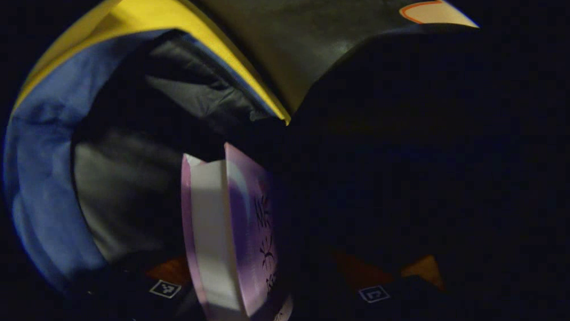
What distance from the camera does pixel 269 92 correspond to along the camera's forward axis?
0.41m

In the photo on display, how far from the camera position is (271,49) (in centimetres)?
29.6

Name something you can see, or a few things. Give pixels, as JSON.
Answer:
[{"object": "schoolbag", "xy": [36, 173]}, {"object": "yellow table", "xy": [163, 11]}, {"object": "pink book", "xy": [227, 247]}]

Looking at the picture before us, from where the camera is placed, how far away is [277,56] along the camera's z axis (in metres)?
0.31

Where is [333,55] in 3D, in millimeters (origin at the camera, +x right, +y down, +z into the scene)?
(92, -221, 281)

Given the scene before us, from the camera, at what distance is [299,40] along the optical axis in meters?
0.27

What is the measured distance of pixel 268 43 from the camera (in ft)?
0.93

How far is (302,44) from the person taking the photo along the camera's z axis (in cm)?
27.4

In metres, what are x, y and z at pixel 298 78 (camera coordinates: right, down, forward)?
(0.031, -0.195, 0.349)

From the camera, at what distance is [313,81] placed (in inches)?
13.70

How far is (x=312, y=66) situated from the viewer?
314 mm
